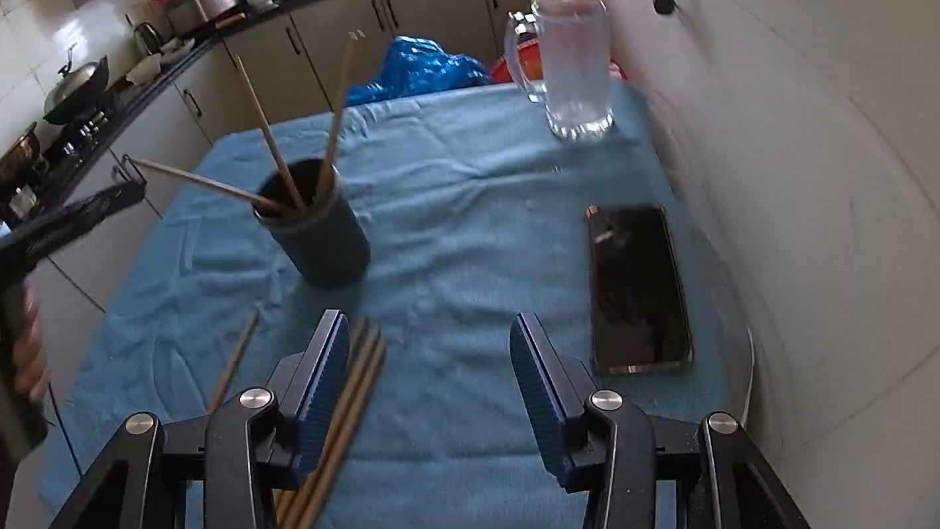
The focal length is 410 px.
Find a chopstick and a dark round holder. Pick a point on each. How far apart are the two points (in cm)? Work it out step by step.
Chopstick: pixel (263, 203), depth ≈ 34.3 cm
Dark round holder: pixel (322, 239), depth ≈ 34.3 cm
Difference in the image plane ≈ 6.4 cm
Depth difference = 34.3 - 34.3 = 0.0 cm
Straight-line distance = sqrt(difference in the image plane^2 + depth difference^2) = sqrt(6.4^2 + 0.0^2) = 6.4 cm
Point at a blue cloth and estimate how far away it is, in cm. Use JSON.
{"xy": [444, 515], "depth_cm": 21.6}
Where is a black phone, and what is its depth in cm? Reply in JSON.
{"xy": [639, 323], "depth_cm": 27.1}
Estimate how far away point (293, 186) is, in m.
0.360
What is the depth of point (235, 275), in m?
0.432
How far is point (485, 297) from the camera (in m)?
0.337
